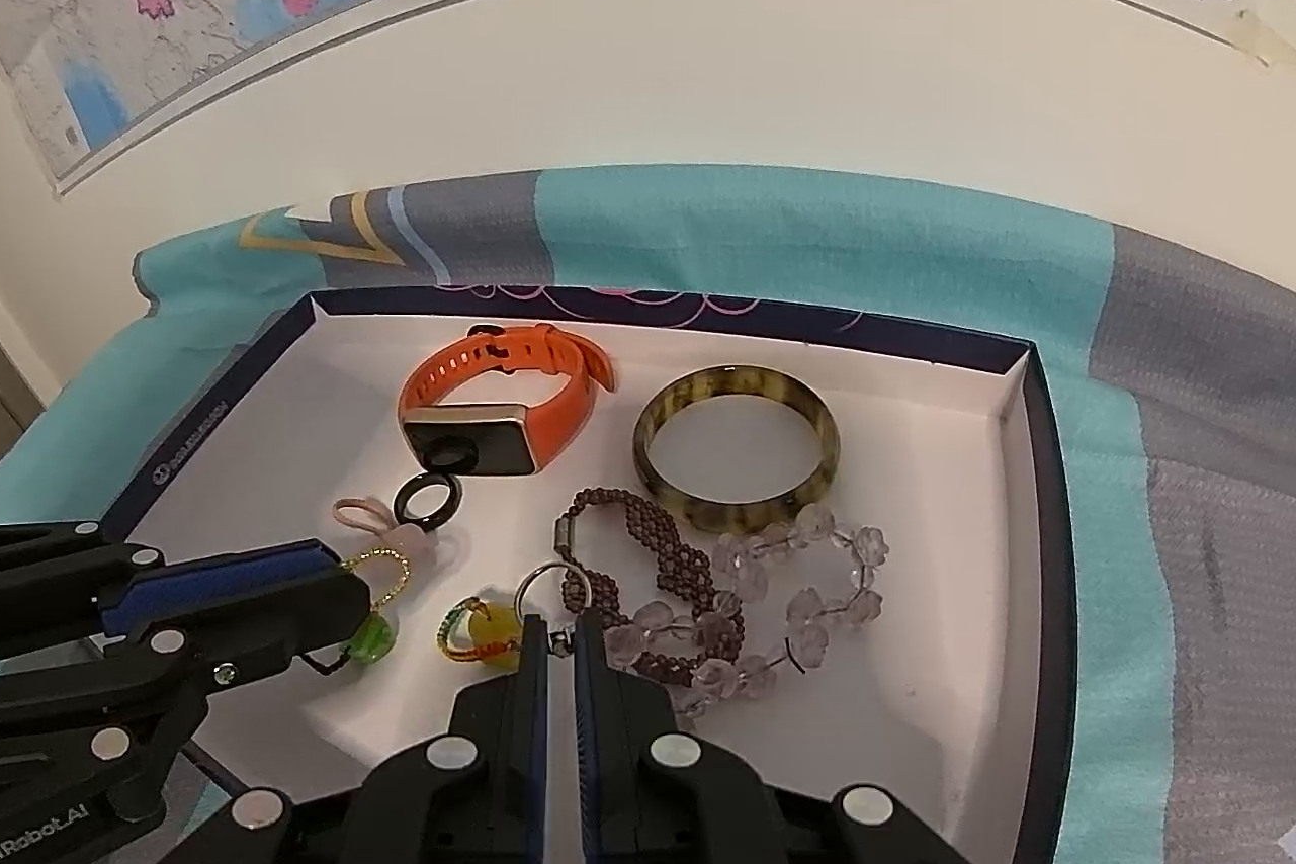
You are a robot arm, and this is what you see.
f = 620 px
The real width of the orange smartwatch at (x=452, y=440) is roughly 6.9 centimeters.
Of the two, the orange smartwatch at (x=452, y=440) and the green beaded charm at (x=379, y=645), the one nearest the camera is the green beaded charm.
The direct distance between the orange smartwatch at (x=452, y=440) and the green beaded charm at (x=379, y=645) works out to 6.7 centimeters.
